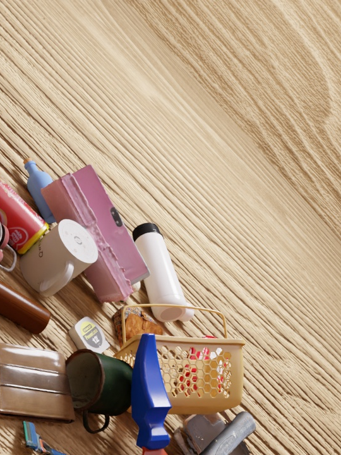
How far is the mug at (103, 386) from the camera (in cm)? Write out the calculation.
Endpoints: (90, 349), (90, 433)
True size ≈ 11.8 cm
Size in pixels = 433 - 349 = 84 px
Focal length ≈ 580 px
Depth = focal length * true size / size in pixels = 580 * 11.8 / 84 = 81.5 cm
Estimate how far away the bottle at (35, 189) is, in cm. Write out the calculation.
Endpoints: (26, 159), (51, 224)
True size ≈ 12.8 cm
Size in pixels = sqrt((51 - 26)^2 + (224 - 159)^2) = 70 px
Depth = focal length * true size / size in pixels = 580 * 12.8 / 70 = 106.1 cm
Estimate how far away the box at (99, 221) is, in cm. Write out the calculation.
Endpoints: (65, 174), (128, 296)
True size ≈ 23.9 cm
Size in pixels = sqrt((128 - 65)^2 + (296 - 174)^2) = 137 px
Depth = focal length * true size / size in pixels = 580 * 23.9 / 137 = 101.2 cm
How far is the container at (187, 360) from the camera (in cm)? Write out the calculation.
Endpoints: (115, 356), (243, 356)
True size ≈ 20.2 cm
Size in pixels = 243 - 115 = 128 px
Depth = focal length * true size / size in pixels = 580 * 20.2 / 128 = 91.5 cm
